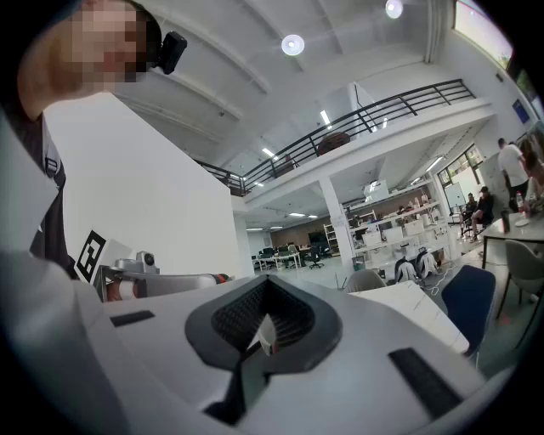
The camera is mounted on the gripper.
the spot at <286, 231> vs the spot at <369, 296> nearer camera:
spot at <369, 296>
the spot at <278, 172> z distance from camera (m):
3.51
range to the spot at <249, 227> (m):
5.98
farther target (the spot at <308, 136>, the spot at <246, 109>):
spot at <246, 109>
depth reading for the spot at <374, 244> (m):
1.98
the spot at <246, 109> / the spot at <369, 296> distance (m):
5.59
